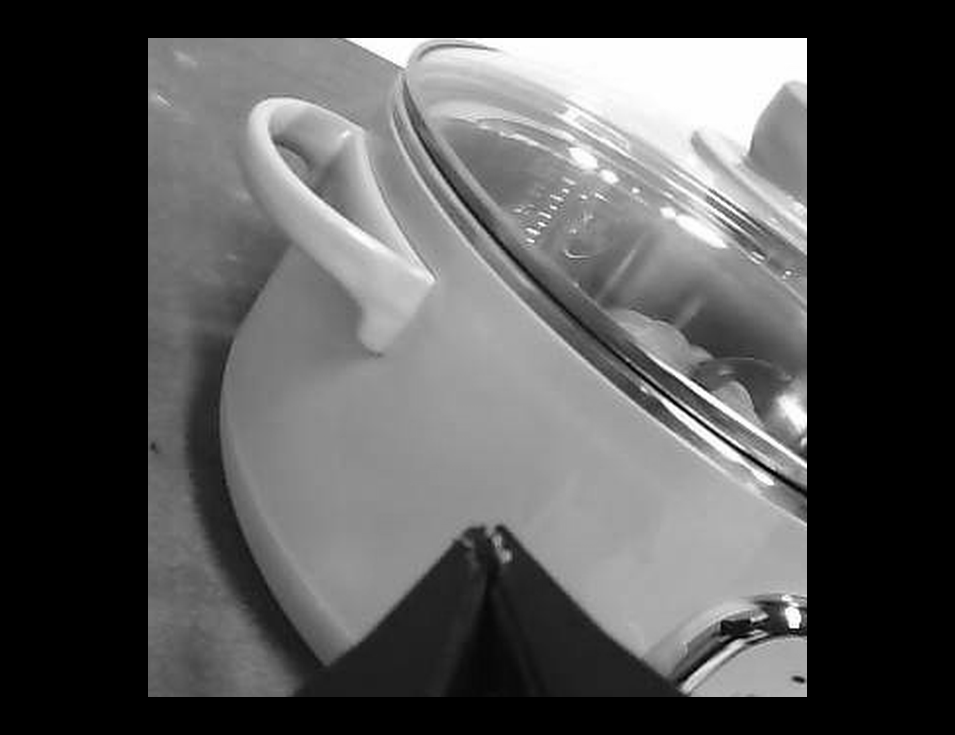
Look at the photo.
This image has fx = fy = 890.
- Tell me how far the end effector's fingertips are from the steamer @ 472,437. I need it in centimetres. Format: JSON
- {"estimate_cm": 6.7}
